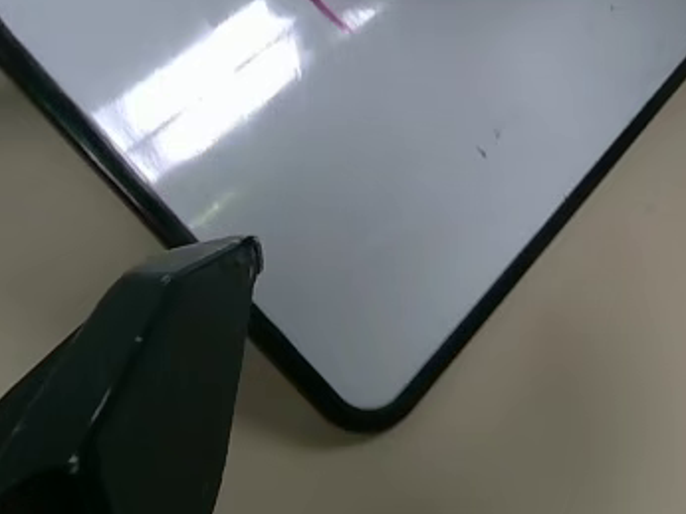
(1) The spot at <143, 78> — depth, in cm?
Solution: Around 16.0 cm.
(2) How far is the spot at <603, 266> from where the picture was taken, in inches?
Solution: It's 7.5 in away.
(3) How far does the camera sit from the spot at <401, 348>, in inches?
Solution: I'd estimate 6.8 in.
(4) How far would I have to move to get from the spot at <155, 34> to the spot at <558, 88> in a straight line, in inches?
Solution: Best guess: 3.9 in.
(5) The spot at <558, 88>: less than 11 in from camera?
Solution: yes
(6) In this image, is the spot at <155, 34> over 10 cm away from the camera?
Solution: yes
